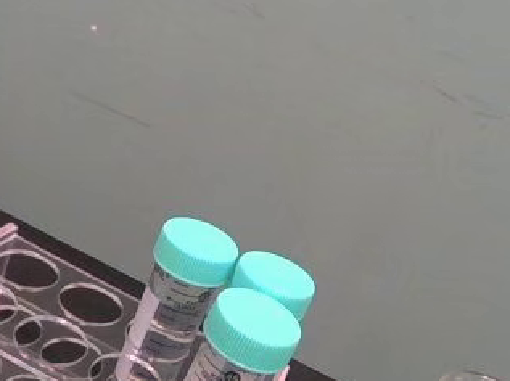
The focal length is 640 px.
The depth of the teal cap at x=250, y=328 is 9 inches.
